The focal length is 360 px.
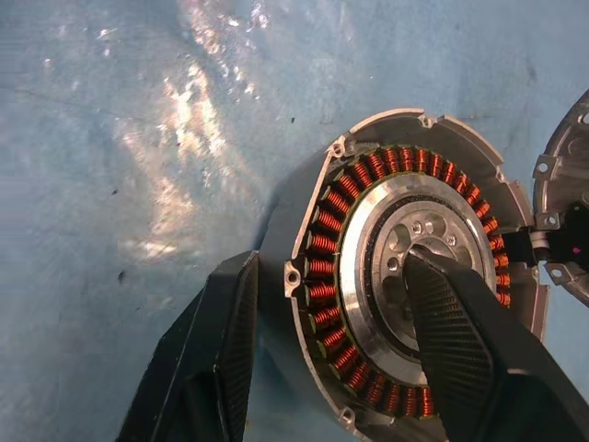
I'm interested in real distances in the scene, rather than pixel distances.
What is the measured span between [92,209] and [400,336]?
0.094m

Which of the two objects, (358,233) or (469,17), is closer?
(358,233)

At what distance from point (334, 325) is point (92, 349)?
0.209 feet

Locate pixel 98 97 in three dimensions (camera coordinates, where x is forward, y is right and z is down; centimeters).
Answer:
(10.0, -5.4, -3.5)

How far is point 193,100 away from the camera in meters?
0.113

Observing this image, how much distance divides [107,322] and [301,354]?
51 millimetres

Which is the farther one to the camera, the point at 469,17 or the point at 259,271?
the point at 469,17

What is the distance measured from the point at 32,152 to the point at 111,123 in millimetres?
21

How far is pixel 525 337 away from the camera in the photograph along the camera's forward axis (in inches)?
2.49

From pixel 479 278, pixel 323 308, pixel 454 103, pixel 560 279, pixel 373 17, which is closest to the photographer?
pixel 479 278

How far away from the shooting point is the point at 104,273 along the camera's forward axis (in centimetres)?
9.5

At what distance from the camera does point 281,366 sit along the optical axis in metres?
0.107

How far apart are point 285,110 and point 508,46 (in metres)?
0.183

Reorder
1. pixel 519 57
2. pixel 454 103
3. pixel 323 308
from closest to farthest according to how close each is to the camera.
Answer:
pixel 323 308
pixel 454 103
pixel 519 57

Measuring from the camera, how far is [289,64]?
131mm

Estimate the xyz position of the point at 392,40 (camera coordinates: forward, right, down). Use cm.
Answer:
(16.5, 4.7, -8.5)

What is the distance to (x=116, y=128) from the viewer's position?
0.332 ft

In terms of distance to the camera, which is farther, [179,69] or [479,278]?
[179,69]

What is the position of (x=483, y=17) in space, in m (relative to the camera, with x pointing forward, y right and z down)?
(0.213, 0.115, -0.123)

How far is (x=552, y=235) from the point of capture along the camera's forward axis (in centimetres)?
12.8

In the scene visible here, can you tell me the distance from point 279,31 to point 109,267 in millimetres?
99

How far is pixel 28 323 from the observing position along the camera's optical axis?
87 mm

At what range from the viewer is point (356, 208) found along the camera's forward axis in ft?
0.354
